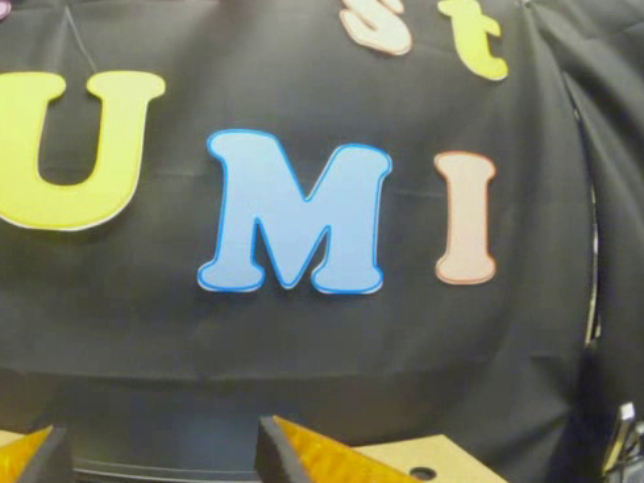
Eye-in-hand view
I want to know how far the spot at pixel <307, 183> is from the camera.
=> 77.2 centimeters.
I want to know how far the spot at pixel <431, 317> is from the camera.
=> 86.8 centimeters.
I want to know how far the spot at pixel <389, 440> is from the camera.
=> 84.8 centimeters.
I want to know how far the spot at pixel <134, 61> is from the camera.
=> 64.3 centimeters.
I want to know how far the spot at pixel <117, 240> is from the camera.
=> 62.9 centimeters.
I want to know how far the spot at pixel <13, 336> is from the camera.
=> 56.0 centimeters.
